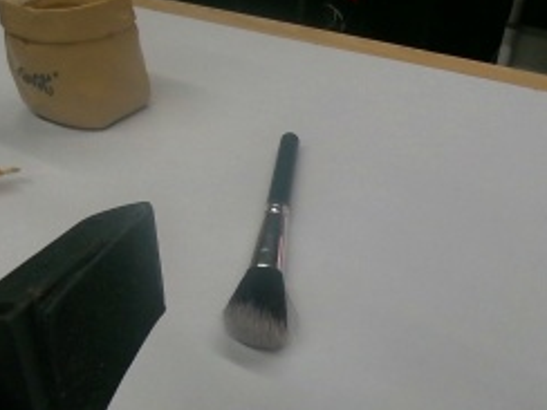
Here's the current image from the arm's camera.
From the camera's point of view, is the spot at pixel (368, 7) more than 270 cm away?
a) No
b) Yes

a

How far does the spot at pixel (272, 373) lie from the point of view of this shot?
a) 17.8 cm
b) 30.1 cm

a

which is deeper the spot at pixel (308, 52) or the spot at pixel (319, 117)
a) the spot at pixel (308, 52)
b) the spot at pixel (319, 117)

a

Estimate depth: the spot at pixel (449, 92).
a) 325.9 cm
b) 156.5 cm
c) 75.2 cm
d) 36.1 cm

d

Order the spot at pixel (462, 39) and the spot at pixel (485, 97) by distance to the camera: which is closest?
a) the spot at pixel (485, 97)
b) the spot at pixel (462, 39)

a

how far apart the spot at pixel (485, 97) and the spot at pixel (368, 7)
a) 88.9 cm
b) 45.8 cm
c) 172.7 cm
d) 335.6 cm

c

